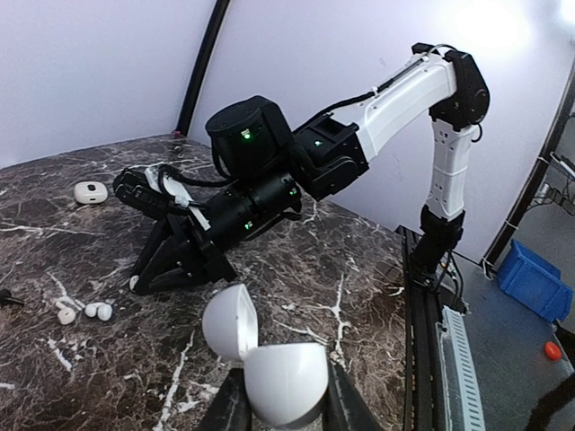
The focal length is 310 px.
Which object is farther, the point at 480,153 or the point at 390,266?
the point at 480,153

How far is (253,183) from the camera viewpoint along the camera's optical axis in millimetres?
310

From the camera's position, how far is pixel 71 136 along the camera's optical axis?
0.550 metres

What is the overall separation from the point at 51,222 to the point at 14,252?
0.081 m

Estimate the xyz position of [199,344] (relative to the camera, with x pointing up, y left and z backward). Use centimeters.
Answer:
(-12.5, 7.9, -27.9)

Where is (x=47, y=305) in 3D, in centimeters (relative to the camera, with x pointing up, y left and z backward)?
(-8.7, 23.0, -23.5)

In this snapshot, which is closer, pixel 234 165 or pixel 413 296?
pixel 234 165

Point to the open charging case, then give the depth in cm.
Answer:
[286,382], 7.0 cm

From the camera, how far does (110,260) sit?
0.329m

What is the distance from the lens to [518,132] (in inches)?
24.54

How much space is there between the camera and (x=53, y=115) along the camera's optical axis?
1.573ft

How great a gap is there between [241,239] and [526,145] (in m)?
0.792

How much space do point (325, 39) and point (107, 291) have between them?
0.769 meters

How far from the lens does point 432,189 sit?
51.1cm

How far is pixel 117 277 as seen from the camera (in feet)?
1.023

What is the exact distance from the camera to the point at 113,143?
0.643 meters

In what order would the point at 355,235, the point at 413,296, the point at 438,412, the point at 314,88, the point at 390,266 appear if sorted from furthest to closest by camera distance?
the point at 314,88, the point at 355,235, the point at 390,266, the point at 413,296, the point at 438,412

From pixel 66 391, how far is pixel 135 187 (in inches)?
7.18
